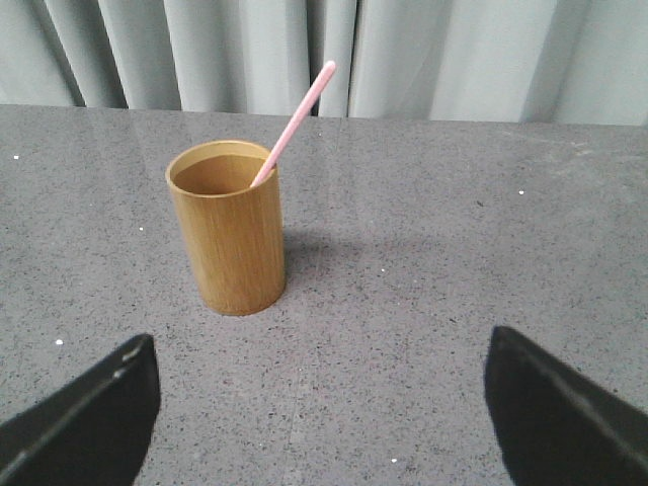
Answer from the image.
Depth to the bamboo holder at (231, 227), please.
The bamboo holder at (231, 227) sits about 36.2cm away.
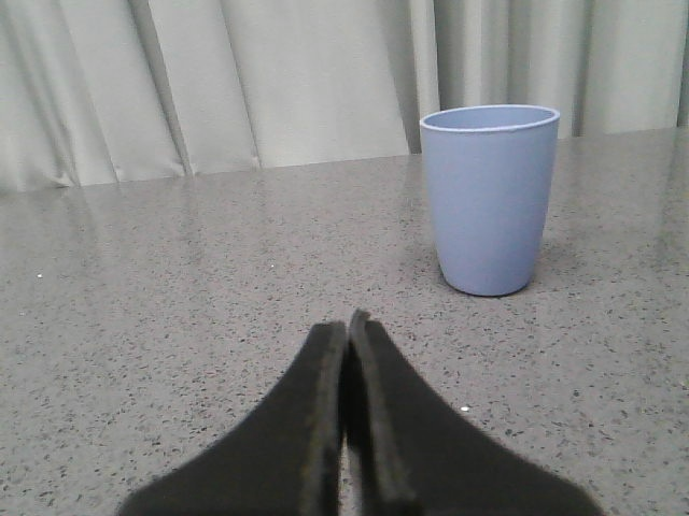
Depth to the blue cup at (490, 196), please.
The blue cup at (490, 196) sits about 28.7cm away.
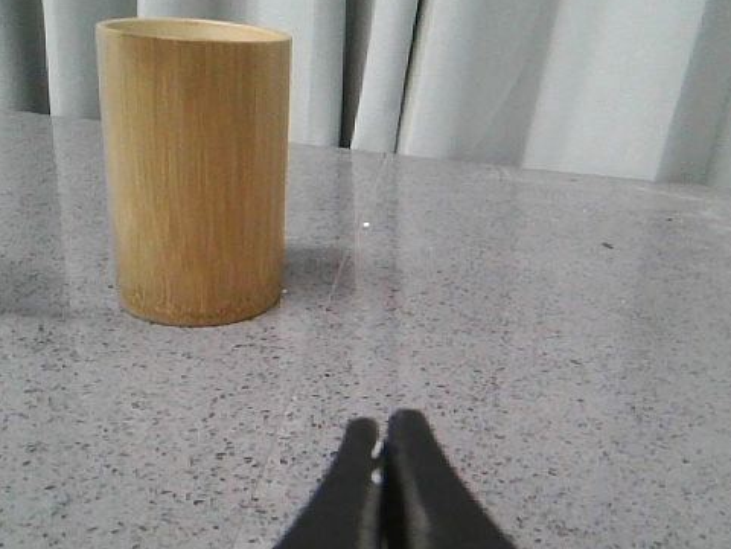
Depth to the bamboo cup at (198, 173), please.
The bamboo cup at (198, 173) sits about 31.7cm away.
